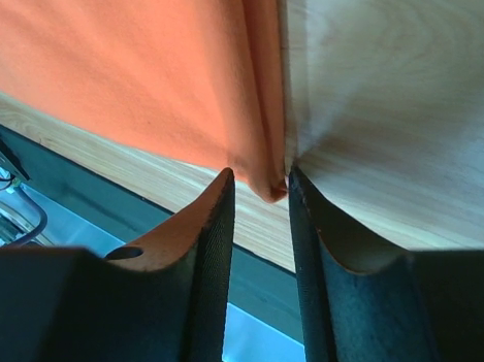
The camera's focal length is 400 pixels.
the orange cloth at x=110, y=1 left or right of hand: left
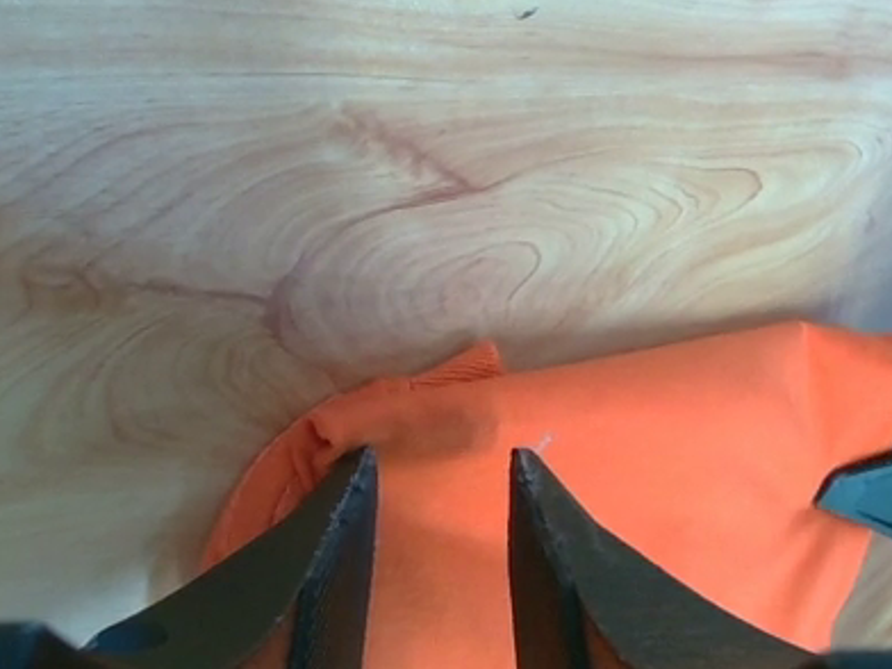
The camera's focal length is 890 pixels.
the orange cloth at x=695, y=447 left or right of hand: right
